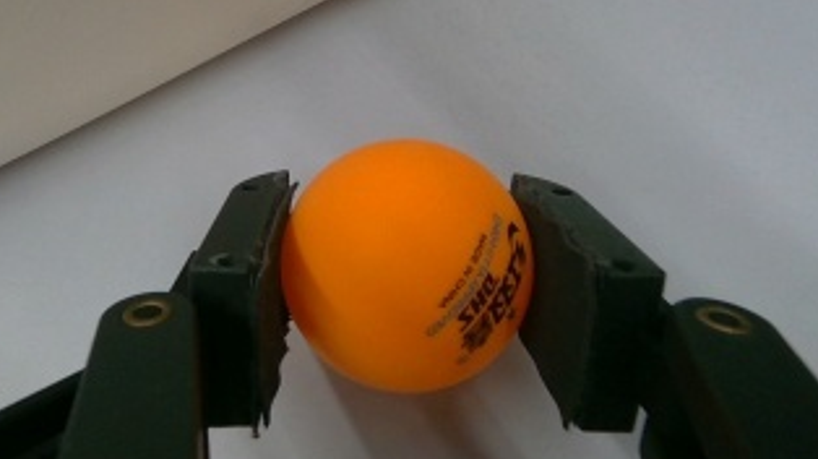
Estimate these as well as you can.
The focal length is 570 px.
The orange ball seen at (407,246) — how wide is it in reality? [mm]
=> About 33 millimeters.
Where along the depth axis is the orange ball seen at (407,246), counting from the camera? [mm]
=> About 65 millimeters.
